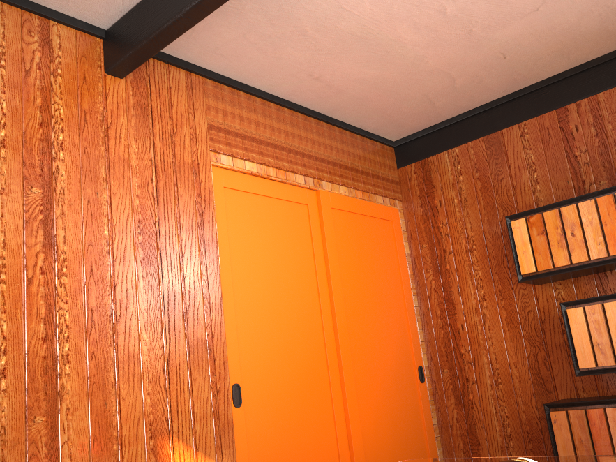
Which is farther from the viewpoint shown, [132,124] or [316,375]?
[316,375]

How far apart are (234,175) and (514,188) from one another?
5.91 ft

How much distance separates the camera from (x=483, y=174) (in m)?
4.06

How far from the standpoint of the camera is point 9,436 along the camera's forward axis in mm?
2053

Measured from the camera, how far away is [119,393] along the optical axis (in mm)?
2399

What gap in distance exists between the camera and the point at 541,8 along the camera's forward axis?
10.1ft

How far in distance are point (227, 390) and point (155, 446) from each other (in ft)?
1.46

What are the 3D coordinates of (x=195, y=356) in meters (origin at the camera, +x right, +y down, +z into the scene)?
(-0.50, 0.55, 2.72)

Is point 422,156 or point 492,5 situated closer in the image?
point 492,5

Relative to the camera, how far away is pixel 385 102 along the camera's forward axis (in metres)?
3.88

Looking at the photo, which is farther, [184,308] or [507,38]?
[507,38]

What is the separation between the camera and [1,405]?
2059 millimetres

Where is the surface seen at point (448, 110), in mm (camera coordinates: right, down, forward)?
(928, -793, 4112)

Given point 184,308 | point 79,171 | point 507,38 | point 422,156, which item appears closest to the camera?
point 79,171

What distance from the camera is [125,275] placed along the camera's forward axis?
2.55m

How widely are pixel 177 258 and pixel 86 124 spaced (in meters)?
0.70

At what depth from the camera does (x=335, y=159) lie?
3.94 meters

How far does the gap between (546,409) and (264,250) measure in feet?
5.70

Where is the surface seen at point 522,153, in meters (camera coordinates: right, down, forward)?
(1.34, -0.48, 3.90)

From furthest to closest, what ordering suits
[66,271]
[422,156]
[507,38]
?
[422,156] → [507,38] → [66,271]

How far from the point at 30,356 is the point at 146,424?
0.55m

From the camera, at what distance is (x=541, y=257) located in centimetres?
343

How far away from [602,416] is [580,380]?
1.32 feet
